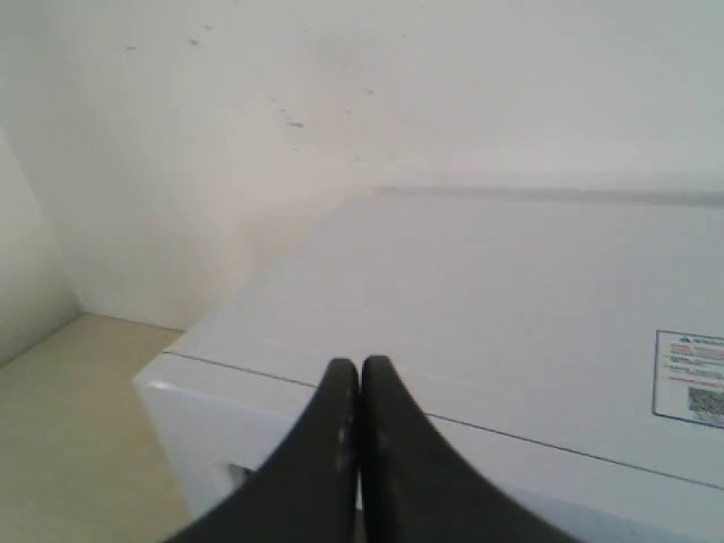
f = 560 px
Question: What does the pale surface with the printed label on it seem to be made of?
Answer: It seems to be made of smooth painted metal or plastic.

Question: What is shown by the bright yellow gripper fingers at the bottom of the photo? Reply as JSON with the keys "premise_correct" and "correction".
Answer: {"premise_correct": false, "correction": "The gripper fingers at the bottom are black, not bright yellow."}

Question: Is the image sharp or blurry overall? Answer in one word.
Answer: Blurry

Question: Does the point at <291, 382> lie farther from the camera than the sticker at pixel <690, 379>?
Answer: yes

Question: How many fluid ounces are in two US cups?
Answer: 16 fluid ounces

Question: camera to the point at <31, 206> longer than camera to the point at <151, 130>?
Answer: yes

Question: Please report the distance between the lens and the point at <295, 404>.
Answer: Looks like 30.2 centimetres.

